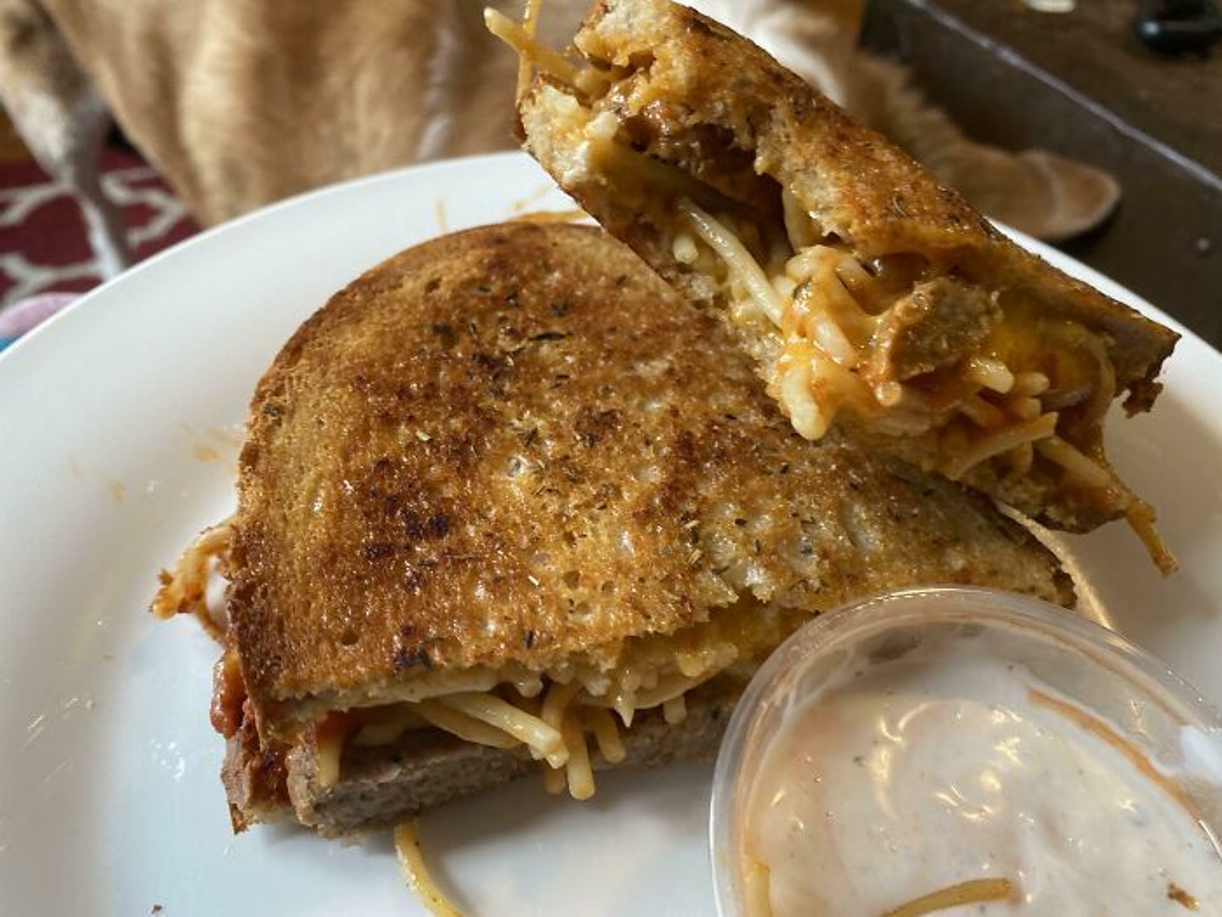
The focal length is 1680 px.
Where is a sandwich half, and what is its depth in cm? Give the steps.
Position in the image: (531, 531)
Edges: (154, 608), (978, 496)
Size in pixels = sqrt((978 - 154)^2 + (608 - 496)^2) = 832 px
True size: about 11.5 cm
Distance = focal length * true size / size in pixels = 1680 * 11.5 / 832 = 23.2 cm
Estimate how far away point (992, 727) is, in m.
0.223
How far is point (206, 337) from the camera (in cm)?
28.0
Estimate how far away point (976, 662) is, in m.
0.229
